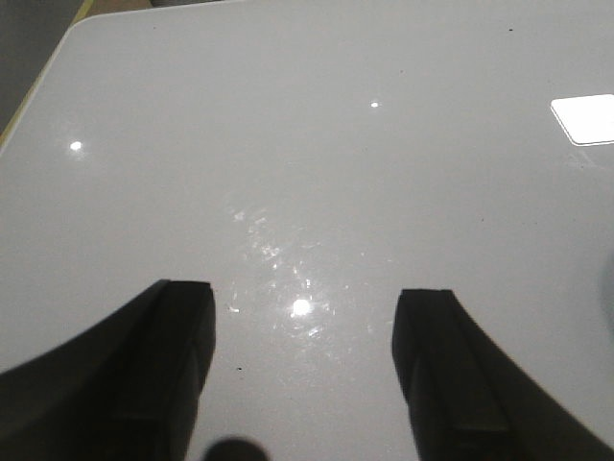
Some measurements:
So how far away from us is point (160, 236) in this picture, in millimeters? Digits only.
435
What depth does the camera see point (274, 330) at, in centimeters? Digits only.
36.1
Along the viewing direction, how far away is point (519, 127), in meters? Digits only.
0.486
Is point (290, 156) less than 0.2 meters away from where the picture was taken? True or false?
False.
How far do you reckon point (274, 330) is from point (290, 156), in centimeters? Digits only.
19.8
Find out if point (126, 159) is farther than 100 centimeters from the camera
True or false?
False.
